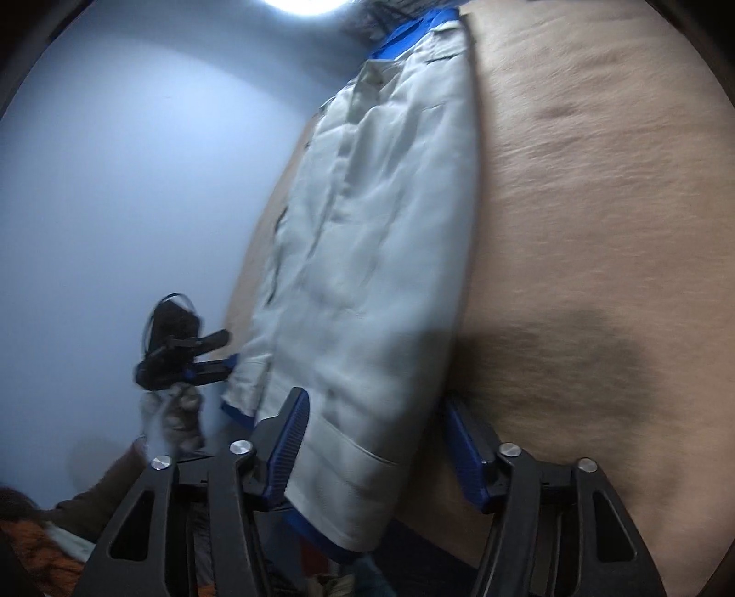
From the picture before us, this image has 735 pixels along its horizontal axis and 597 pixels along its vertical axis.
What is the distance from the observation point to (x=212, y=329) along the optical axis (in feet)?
2.04

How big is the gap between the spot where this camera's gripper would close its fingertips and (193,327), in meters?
0.35

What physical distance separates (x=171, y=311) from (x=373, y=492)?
39.5 centimetres

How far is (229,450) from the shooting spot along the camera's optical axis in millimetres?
73

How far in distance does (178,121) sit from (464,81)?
761mm

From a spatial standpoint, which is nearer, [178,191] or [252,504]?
[252,504]

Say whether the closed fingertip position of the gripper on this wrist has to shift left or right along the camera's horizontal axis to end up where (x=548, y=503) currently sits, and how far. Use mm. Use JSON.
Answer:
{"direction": "right", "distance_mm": 53}

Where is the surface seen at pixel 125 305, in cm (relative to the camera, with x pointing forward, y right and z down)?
(48.8, -56.6, -2.2)

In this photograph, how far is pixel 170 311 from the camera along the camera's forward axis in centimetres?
35.5

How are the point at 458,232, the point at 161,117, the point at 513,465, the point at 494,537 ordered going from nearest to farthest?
the point at 494,537 → the point at 513,465 → the point at 458,232 → the point at 161,117

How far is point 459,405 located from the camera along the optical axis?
0.339ft

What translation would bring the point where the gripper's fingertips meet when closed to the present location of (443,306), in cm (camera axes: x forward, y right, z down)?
(-1.1, 3.2, -4.0)

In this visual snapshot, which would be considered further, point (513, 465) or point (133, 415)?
point (133, 415)

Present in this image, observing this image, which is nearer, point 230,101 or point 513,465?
point 513,465

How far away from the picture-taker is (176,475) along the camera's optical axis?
0.06 meters

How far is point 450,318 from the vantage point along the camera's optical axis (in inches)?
4.63

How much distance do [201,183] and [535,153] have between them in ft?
2.41

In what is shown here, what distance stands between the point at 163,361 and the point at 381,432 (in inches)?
14.31

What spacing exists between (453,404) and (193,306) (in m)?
0.67

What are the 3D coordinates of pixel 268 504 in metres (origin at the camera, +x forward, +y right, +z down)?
(0.061, -0.027, 0.052)

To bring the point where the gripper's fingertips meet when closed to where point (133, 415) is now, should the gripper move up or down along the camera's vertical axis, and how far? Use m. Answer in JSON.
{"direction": "down", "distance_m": 0.216}

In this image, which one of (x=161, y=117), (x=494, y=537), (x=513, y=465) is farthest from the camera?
(x=161, y=117)

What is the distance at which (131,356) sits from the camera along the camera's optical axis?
50.2 cm

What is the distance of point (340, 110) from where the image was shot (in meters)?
0.33

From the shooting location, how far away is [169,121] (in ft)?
1.59

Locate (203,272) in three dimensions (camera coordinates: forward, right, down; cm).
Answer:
(60.4, -39.7, -10.5)

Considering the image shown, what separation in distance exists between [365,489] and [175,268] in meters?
0.67
